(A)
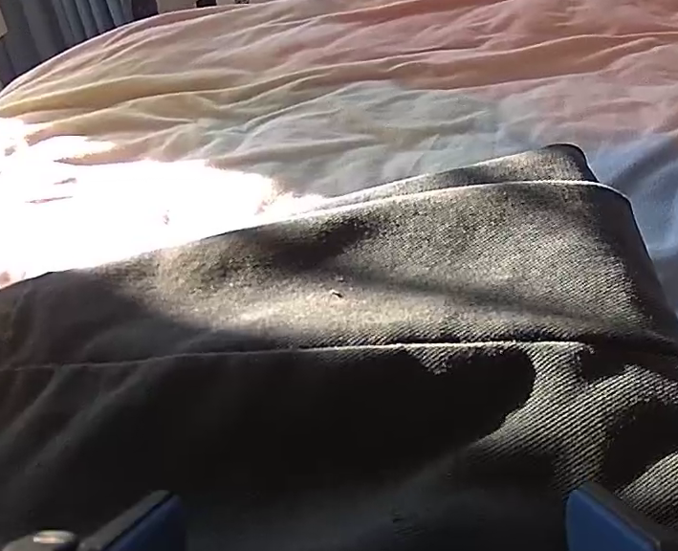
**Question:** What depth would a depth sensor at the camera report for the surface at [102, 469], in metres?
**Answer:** 0.200 m from the camera.

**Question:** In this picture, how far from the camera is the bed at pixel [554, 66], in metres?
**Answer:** That's 0.497 m.

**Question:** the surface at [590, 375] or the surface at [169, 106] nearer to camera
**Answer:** The surface at [590, 375], by the look of it.

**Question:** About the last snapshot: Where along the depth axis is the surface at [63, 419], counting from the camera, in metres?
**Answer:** 0.221 m from the camera.

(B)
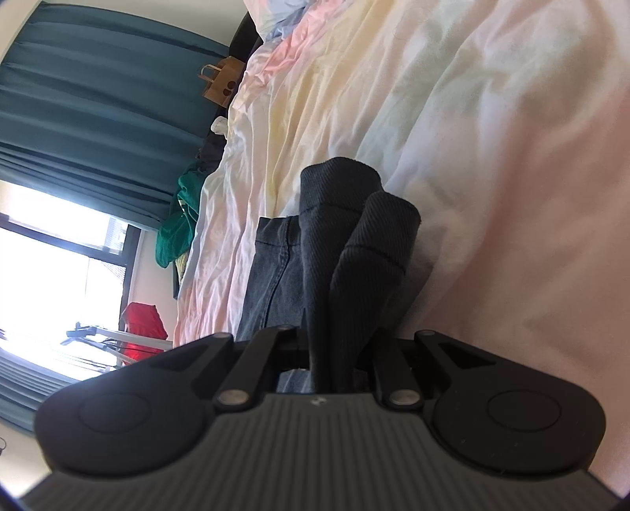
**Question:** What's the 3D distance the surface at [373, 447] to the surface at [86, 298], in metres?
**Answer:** Around 2.276 m, point to point.

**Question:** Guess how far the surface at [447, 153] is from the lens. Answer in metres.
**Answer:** I'd say 0.142 m.

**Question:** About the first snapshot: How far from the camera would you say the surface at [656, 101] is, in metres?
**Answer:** 0.415 m from the camera.

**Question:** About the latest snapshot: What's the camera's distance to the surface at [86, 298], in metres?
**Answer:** It's about 1.559 m away.

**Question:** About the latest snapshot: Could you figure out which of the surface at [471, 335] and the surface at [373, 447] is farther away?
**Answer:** The surface at [471, 335] is more distant.

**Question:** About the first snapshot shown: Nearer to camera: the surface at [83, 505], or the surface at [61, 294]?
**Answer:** It's the surface at [83, 505].

